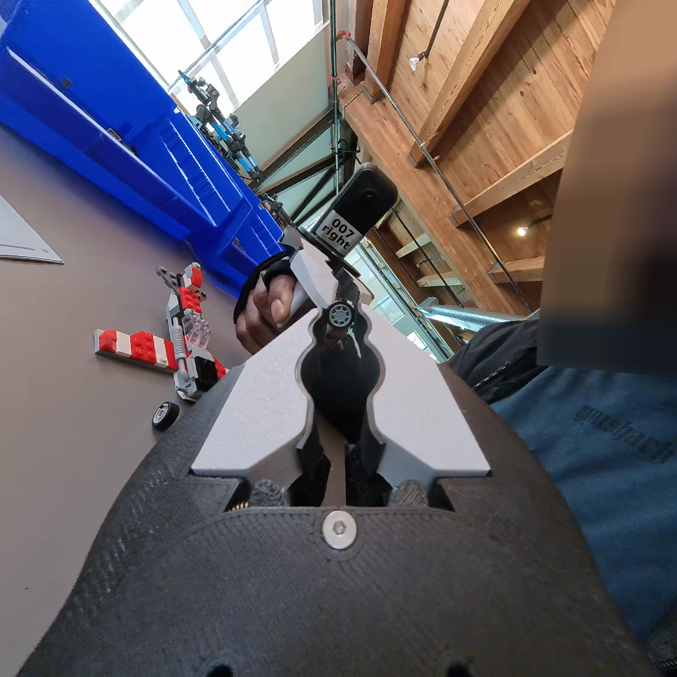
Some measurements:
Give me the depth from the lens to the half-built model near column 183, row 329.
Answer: 0.211 meters.
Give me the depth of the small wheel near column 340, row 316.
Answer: 0.143 meters.
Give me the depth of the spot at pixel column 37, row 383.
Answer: 0.123 meters.
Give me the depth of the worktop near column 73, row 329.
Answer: 0.155 meters.
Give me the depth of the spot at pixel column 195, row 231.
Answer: 0.360 meters.
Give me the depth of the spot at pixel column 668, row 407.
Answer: 0.225 meters.
